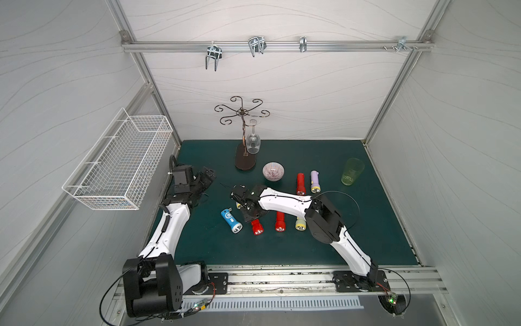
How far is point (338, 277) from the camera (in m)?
0.760
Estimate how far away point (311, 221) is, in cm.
53.3
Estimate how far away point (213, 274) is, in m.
0.766
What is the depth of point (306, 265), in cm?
82.0
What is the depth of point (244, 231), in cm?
87.9
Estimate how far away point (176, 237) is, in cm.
50.3
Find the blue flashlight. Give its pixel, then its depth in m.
(235, 227), 0.854 m
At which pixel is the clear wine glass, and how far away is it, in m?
(252, 140), 0.908 m
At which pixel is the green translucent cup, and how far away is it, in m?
(354, 165), 0.984 m
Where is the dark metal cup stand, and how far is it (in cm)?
(244, 113), 92.1 cm
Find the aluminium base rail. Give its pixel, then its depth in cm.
(406, 282), 68.1 cm
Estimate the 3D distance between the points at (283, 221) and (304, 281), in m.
0.238
